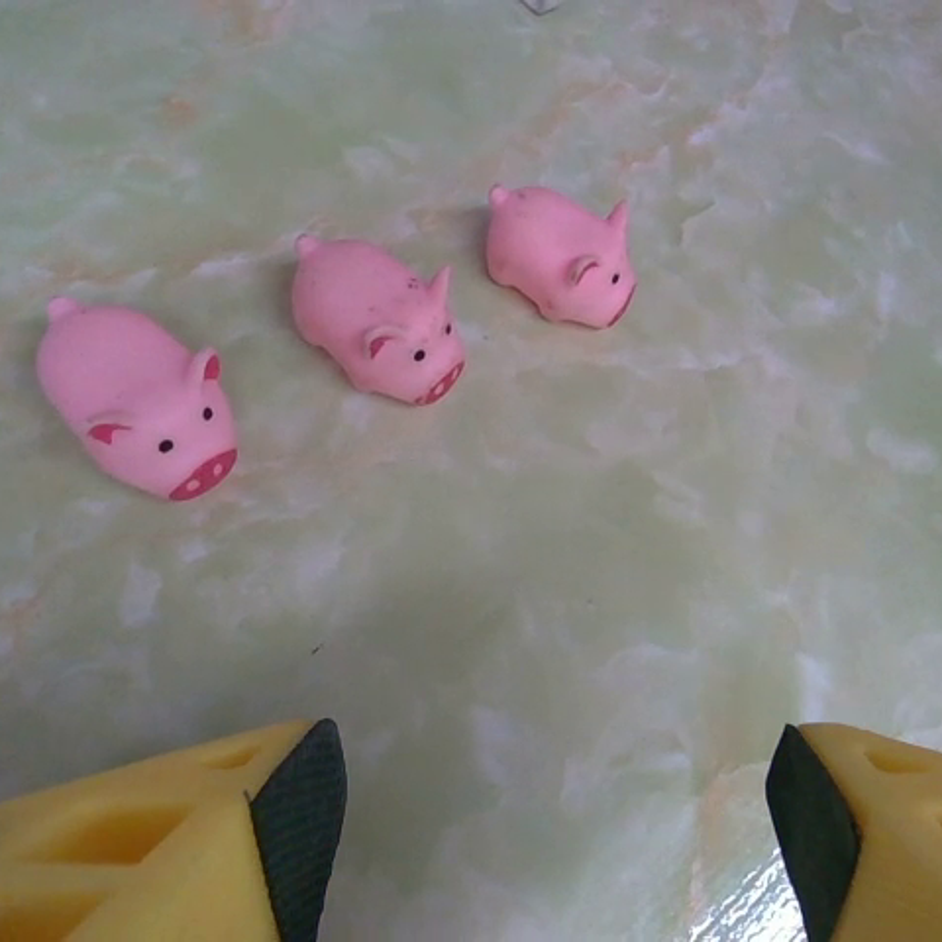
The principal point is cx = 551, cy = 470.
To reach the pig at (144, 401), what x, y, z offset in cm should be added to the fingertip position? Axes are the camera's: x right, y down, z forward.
(-8.7, -4.4, 6.7)
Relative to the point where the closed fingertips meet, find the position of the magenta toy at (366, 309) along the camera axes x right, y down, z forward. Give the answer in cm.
(-4.6, -6.9, 9.2)
